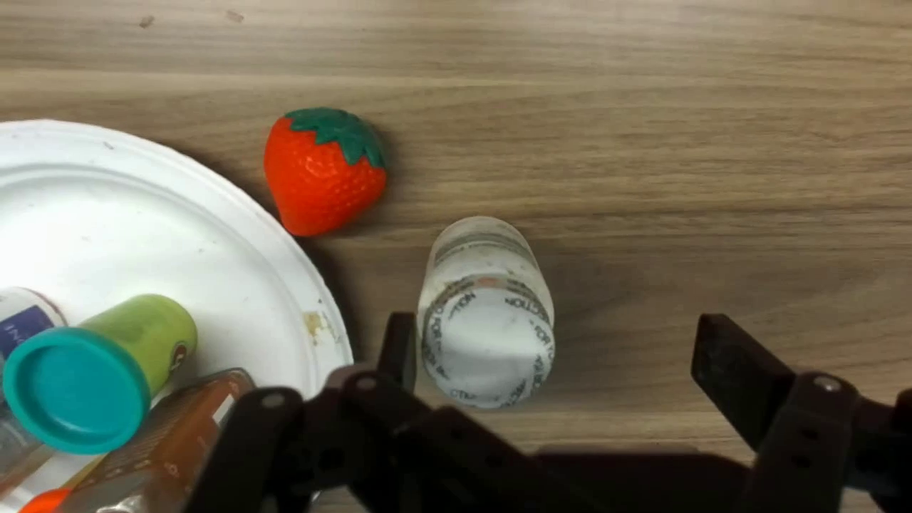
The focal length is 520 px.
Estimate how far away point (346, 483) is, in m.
0.12
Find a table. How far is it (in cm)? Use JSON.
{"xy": [712, 163], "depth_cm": 22.1}
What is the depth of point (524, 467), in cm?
8.3
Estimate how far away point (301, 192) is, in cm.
18.3
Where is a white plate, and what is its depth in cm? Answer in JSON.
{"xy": [213, 220], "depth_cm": 21.4}
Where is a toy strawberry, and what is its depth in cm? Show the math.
Position in the image: (324, 170)
Edge pixels: (311, 108), (338, 229)
Apparent size = √((338 - 311)² + (229 - 108)²) = 124 px
Real size ≈ 4.4 cm
Depth = focal length · real size / apparent size = 520 · 4.4 / 124 = 18.5 cm
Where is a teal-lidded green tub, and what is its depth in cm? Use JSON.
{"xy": [107, 371], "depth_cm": 19.1}
